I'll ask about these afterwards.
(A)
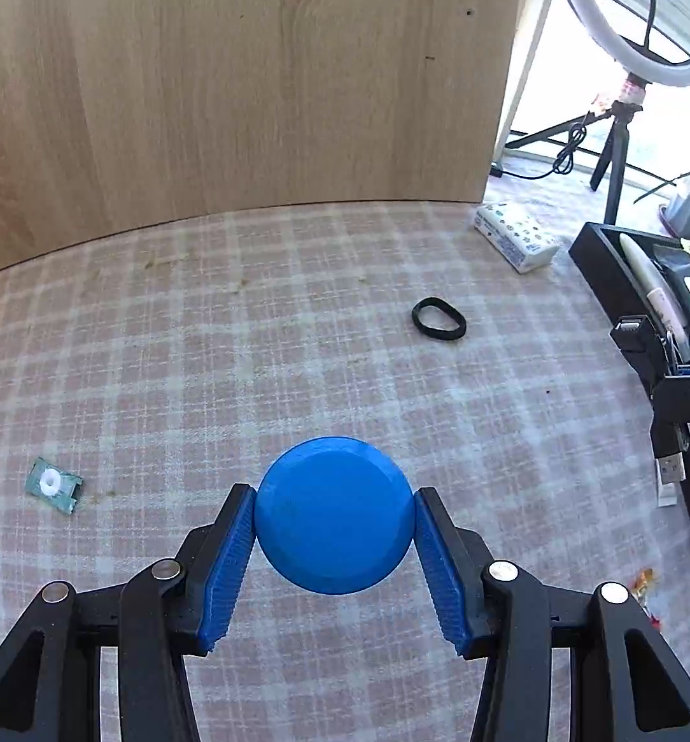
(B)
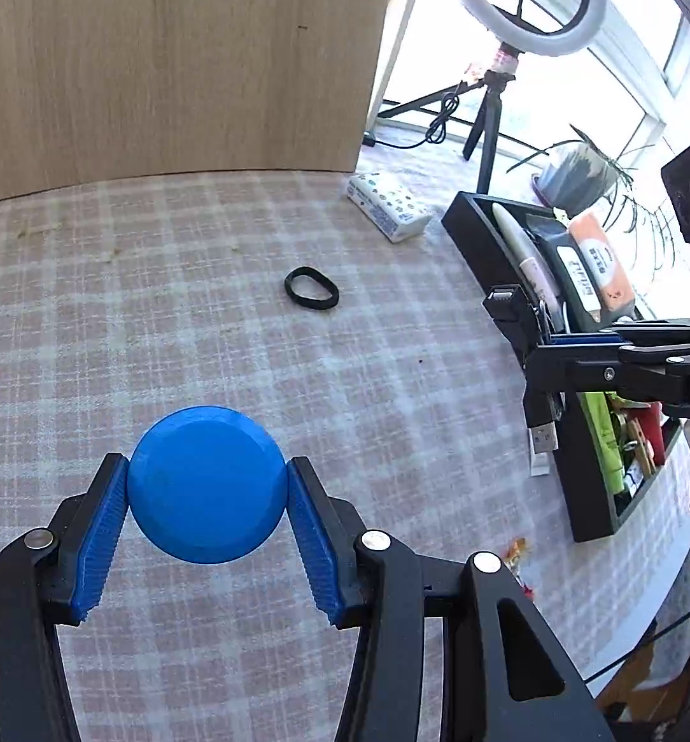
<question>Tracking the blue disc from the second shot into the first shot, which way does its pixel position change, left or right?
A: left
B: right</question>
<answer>B</answer>
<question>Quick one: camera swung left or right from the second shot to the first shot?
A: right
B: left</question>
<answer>B</answer>
